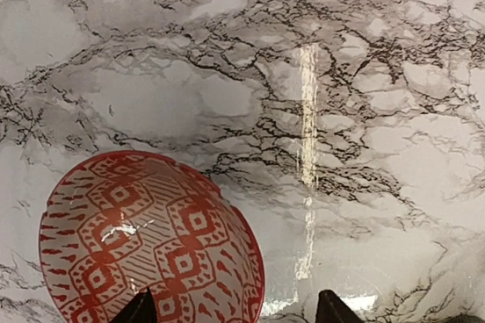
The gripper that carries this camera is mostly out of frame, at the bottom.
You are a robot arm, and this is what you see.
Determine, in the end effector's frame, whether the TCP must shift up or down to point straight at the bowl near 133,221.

It's down.

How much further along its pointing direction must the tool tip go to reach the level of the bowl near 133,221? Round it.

Roughly 7 centimetres.

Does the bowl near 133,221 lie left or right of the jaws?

For the bowl near 133,221, it's left.

